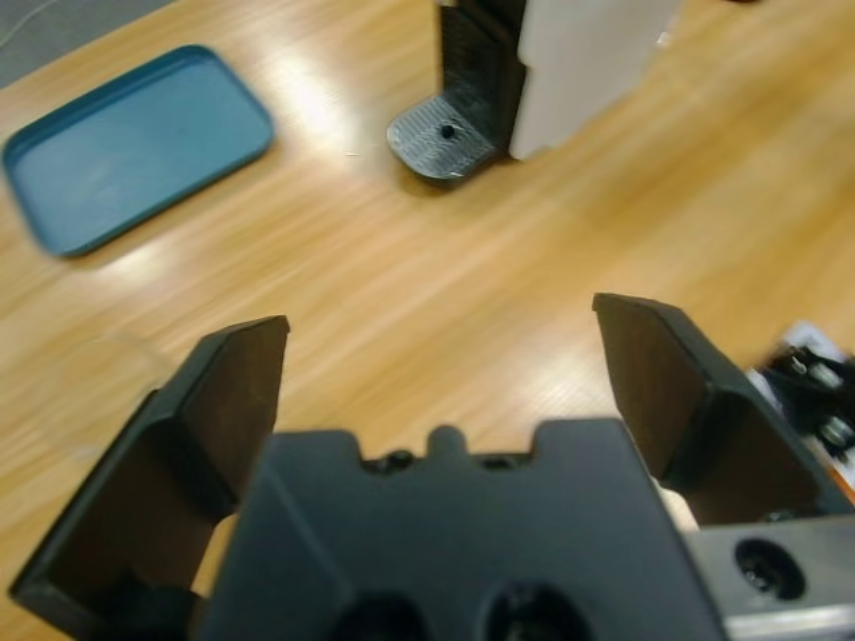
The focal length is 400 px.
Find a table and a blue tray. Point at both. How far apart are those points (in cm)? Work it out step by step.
Table: at (442, 281), depth ≈ 35.0 cm
Blue tray: at (134, 139), depth ≈ 38.1 cm
Offset across the image ≈ 33.3 cm
Depth offset = 38.1 − 35.0 = 3.1 cm
Distance = √(offset across the image² + depth offset²) = √(33.3² + 3.1²) = 33.4 cm
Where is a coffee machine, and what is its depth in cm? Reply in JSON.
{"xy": [561, 67], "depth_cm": 30.9}
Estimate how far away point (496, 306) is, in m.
0.344
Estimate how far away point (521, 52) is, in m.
0.276
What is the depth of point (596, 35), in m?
0.304
